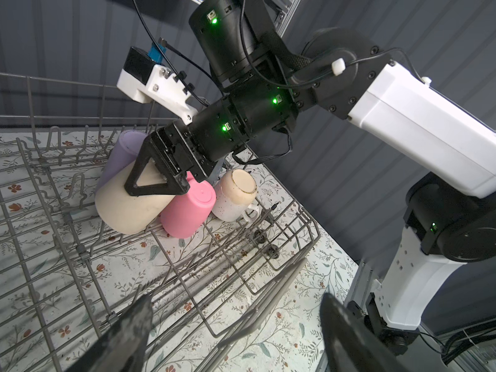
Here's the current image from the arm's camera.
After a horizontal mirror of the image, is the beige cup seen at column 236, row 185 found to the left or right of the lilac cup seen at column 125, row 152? left
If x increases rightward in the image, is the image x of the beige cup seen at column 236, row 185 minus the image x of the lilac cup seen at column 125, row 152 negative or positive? positive
